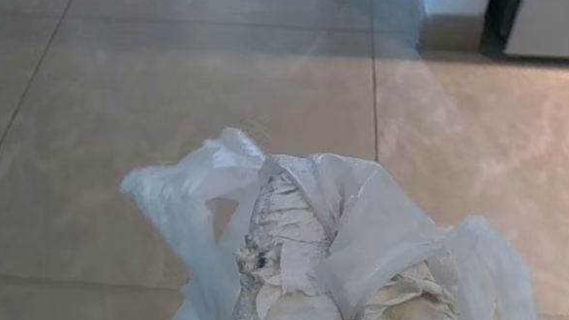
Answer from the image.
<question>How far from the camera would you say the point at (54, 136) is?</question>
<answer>Relative to the camera, the point at (54, 136) sits at a depth of 1058 millimetres.</answer>
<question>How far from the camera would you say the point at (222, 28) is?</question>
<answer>Relative to the camera, the point at (222, 28) sits at a depth of 1278 millimetres.</answer>
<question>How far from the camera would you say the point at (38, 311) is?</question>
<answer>Relative to the camera, the point at (38, 311) sits at a depth of 824 millimetres.</answer>
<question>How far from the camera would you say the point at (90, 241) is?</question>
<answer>Relative to the camera, the point at (90, 241) sits at a depth of 908 millimetres.</answer>
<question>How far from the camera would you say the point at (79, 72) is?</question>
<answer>Relative to the camera, the point at (79, 72) sits at a depth of 1175 millimetres.</answer>
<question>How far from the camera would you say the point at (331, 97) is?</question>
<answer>Relative to the camera, the point at (331, 97) sits at a depth of 1141 millimetres.</answer>
